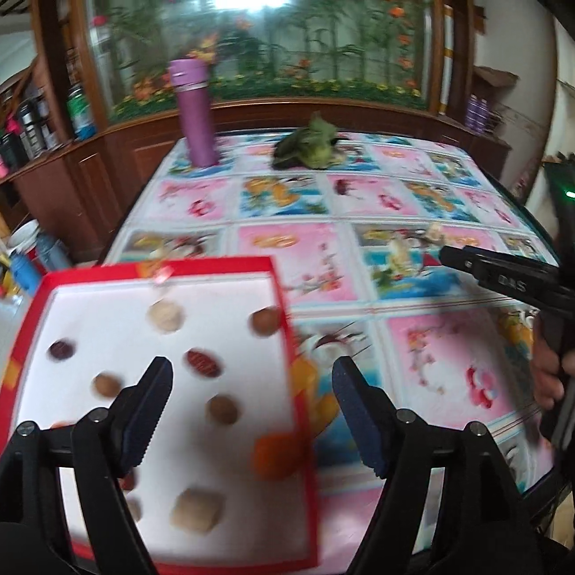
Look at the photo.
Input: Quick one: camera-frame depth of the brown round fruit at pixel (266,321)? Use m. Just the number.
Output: 0.221
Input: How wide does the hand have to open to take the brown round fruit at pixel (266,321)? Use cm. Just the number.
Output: 2.7
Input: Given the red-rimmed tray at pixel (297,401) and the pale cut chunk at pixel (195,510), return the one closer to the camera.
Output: pale cut chunk
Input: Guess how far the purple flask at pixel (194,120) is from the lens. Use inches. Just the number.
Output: 16.3
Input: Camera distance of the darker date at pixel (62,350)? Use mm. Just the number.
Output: 201
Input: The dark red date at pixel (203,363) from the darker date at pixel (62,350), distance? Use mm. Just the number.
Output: 137
